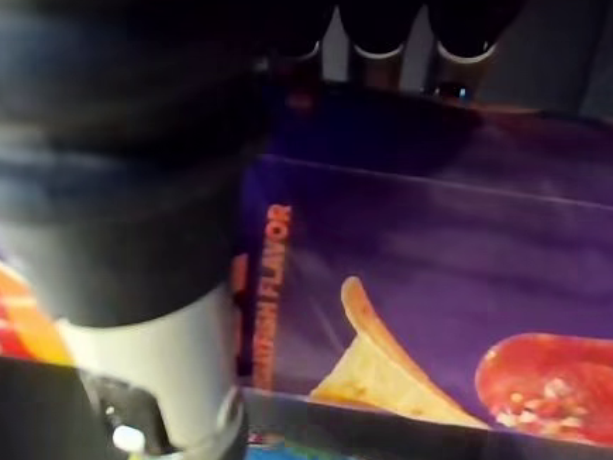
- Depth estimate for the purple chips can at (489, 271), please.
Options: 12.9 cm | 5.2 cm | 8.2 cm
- 8.2 cm
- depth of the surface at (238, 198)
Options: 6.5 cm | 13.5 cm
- 6.5 cm
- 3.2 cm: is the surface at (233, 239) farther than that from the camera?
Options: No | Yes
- Yes
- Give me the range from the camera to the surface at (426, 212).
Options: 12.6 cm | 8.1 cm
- 8.1 cm
